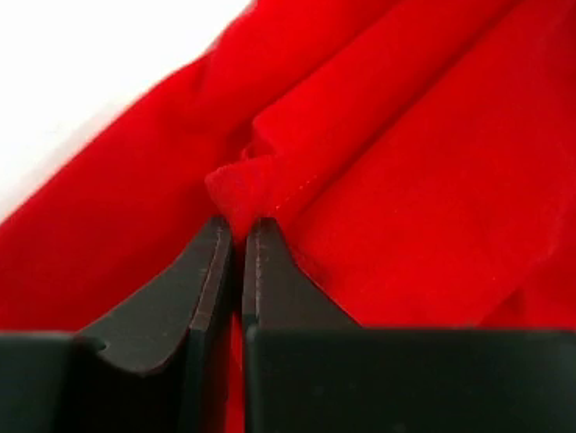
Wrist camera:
(1) Tell me how far it is between the surface at [536, 233] and the surface at [281, 221].
Solution: 7.7 cm.
(2) Find the distance between the surface at [523, 271] and the surface at [303, 75].
Solution: 8.6 cm.
(3) Q: distance between the surface at [445, 225] and the surface at [74, 196]?
Solution: 10.3 cm.
